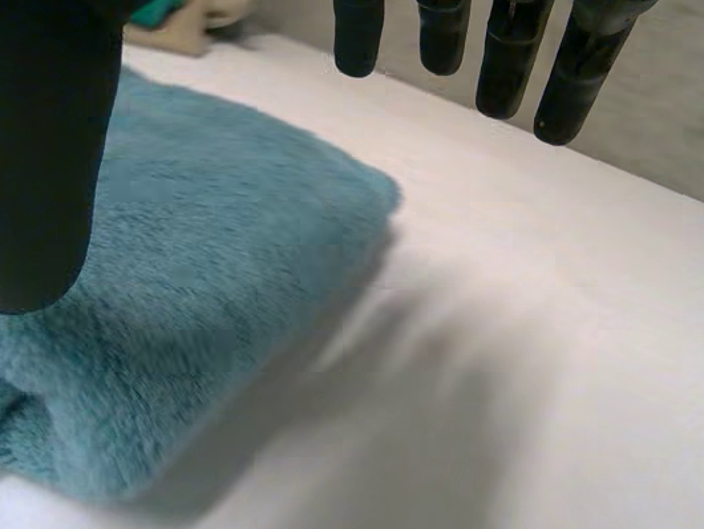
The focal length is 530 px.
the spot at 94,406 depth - 12.6 cm.
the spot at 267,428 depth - 17.6 cm.
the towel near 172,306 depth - 15.0 cm.
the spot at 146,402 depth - 13.2 cm.
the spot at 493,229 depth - 35.8 cm.
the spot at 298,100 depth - 52.2 cm.
